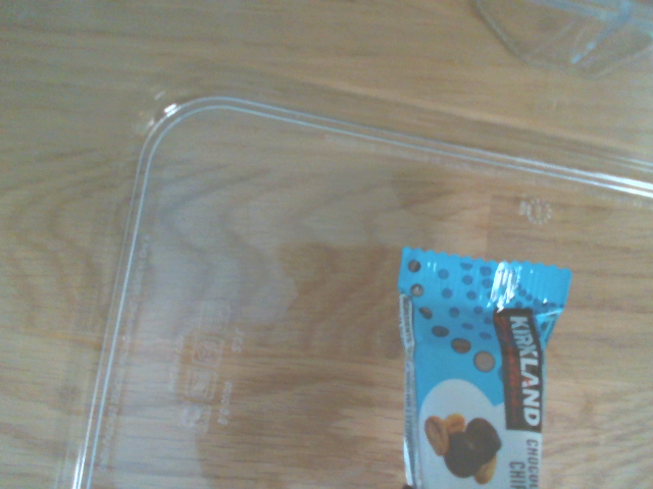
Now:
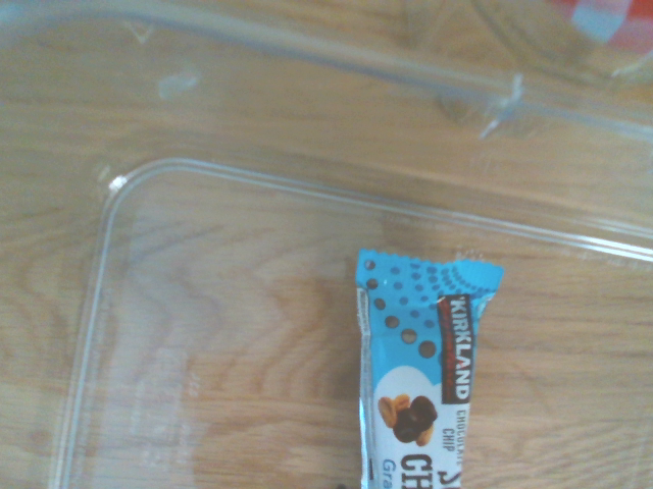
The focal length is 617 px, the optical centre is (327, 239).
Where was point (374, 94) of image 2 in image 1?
[434, 28]
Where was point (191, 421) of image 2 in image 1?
[233, 379]
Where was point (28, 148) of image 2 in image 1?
[61, 82]
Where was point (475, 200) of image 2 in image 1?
[542, 145]
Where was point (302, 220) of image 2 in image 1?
[354, 165]
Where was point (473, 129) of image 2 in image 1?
[540, 68]
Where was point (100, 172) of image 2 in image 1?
[140, 110]
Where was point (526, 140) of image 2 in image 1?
[597, 80]
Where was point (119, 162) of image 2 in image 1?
[161, 99]
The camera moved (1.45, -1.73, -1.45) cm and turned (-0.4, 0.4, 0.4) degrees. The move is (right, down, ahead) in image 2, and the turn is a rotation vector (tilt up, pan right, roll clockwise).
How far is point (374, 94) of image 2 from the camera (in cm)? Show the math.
Match in image 1: (434, 28)
Lens distortion: small
With the camera's turn undone = (434, 28) rotated by (0.4, -0.4, -0.4) degrees = (428, 23)
Shift in y = 23 - 94 = -71 px
Pixels from centre = 23 - 239 = -216 px
Depth = (focal length * move down - pixels from centre * move ahead) / shift = (617 * (-1.73) - (-216) * (-1.45)) / (-71) = (-1067.41 - 313.2) / (-71) = -1380.61 / (-71) = 19.4 cm
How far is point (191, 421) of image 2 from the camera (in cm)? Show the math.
Match in image 1: (233, 379)
Lens distortion: small
With the camera's turn undone = (233, 379) rotated by (0.4, -0.4, -0.4) degrees = (230, 375)
Shift in y = 375 - 421 = -46 px
Pixels from centre = 375 - 239 = 136 px
Depth = (focal length * move down - pixels from centre * move ahead) / shift = (617 * (-1.73) - 136 * (-1.45)) / (-46) = (-1067.41 - (-197.2)) / (-46) = -870.21 / (-46) = 18.9 cm
